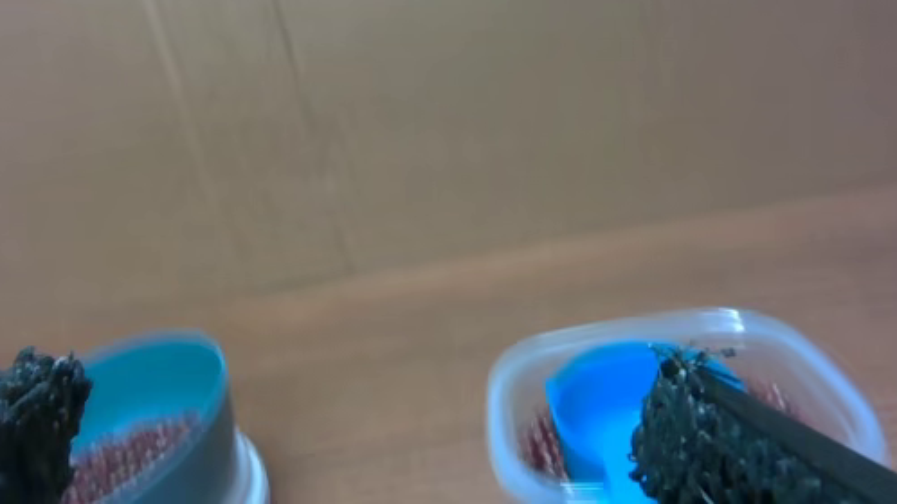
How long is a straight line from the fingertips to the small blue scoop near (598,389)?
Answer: 259 millimetres.
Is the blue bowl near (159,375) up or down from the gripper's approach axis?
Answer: Down.
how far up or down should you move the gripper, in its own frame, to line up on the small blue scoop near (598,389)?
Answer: Down by 160 millimetres.
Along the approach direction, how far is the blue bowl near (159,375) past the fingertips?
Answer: 239 millimetres.
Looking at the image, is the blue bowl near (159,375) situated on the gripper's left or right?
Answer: Left.
